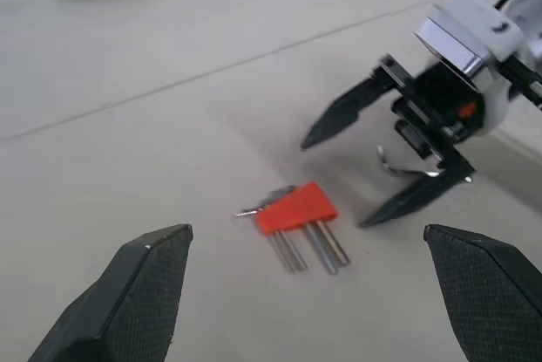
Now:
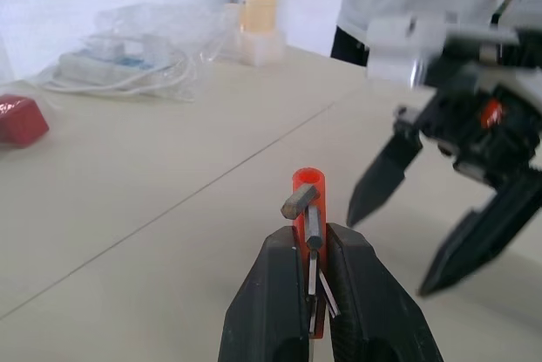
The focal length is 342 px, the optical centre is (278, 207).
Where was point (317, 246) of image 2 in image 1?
on the gripper
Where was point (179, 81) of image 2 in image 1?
out of view
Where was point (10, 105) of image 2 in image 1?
out of view
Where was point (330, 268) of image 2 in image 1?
on the gripper
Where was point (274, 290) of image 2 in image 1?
on the gripper
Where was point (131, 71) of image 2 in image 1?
out of view
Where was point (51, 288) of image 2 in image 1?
[140, 95]
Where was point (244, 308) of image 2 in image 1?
on the gripper
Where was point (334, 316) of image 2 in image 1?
on the gripper
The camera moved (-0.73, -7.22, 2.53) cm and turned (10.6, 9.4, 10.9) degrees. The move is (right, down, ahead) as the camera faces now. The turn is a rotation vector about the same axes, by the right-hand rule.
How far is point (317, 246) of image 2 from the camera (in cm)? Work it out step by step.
Match in image 1: it moves with the camera, so can't triangulate
Depth: about 7.9 cm
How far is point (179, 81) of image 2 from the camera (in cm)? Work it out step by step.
Match in image 1: out of view, so can't triangulate
Depth: about 52.0 cm
